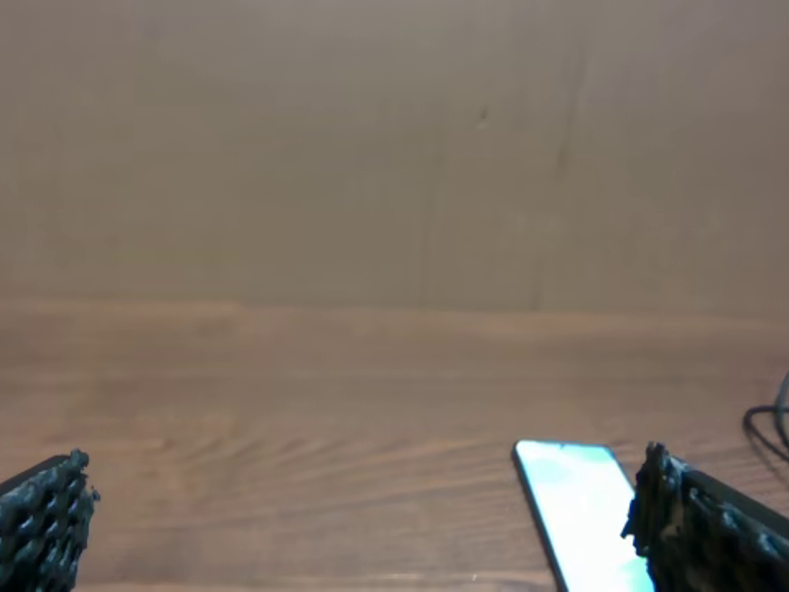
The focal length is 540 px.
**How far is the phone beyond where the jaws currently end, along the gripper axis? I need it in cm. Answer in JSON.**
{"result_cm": 20.8}

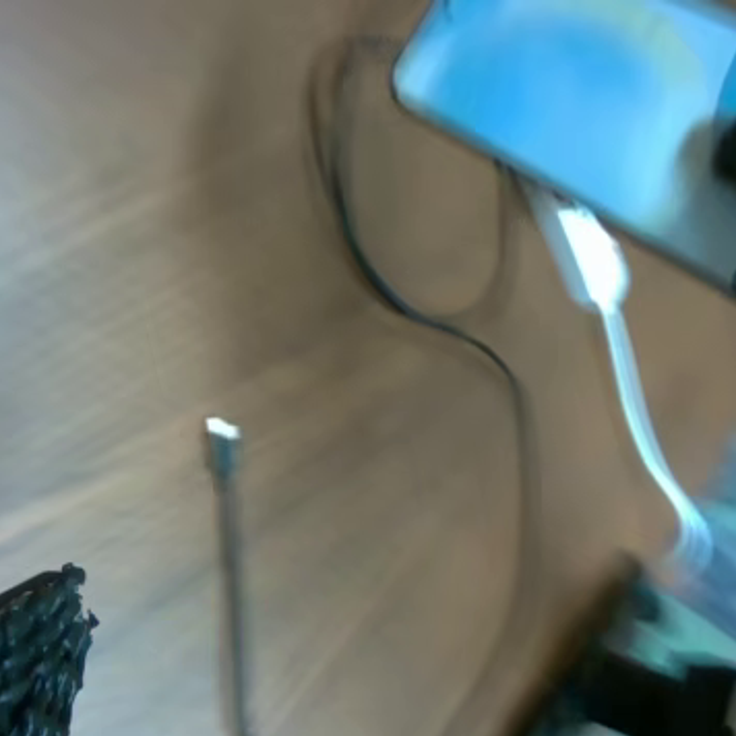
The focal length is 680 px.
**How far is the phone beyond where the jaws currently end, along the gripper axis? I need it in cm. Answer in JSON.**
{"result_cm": 16.8}

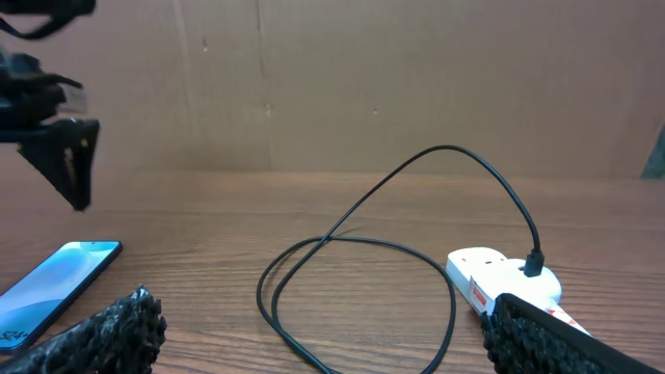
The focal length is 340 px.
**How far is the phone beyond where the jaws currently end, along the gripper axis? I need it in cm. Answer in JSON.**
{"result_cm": 18.4}

